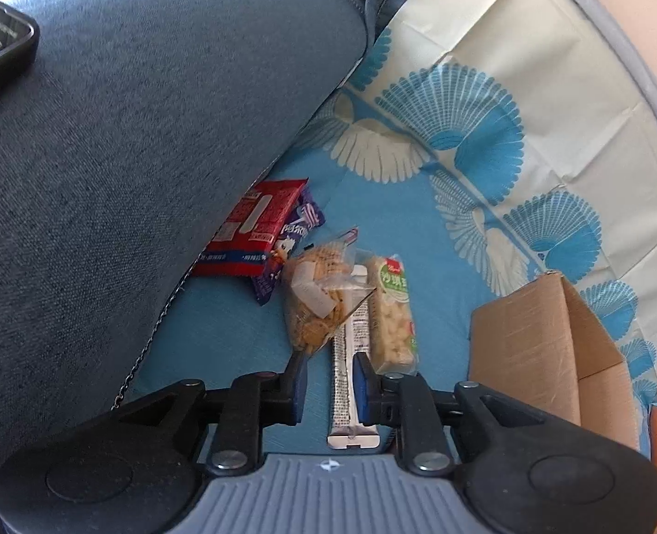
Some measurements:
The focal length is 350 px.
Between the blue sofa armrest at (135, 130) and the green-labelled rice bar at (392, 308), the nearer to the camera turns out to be the blue sofa armrest.
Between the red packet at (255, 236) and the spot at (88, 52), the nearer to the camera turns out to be the spot at (88, 52).
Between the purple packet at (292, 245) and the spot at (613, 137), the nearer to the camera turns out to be the purple packet at (292, 245).
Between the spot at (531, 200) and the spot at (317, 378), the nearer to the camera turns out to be the spot at (317, 378).
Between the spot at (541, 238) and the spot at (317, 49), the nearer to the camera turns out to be the spot at (317, 49).
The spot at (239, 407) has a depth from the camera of 7.9 cm.
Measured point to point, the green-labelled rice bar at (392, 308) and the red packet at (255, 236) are 13.4 cm apart.
